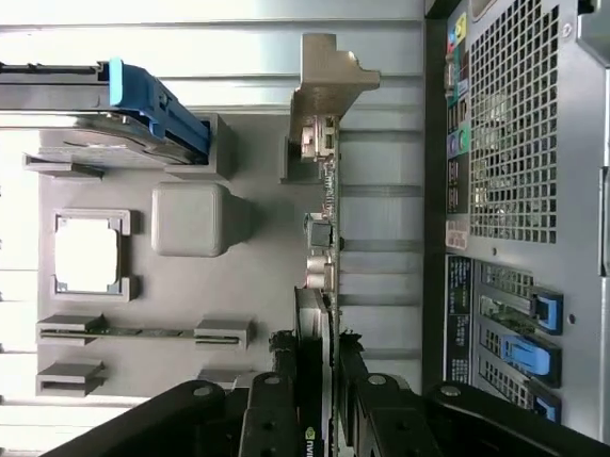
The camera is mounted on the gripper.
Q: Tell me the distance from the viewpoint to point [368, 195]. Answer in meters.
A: 0.305 m
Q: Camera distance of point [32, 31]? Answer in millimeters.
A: 307 mm
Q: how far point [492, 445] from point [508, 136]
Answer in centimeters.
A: 15.4 cm
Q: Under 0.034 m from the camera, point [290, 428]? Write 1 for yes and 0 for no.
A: 0
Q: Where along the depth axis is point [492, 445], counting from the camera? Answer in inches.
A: 3.6 in
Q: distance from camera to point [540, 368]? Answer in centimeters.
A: 16.8 cm
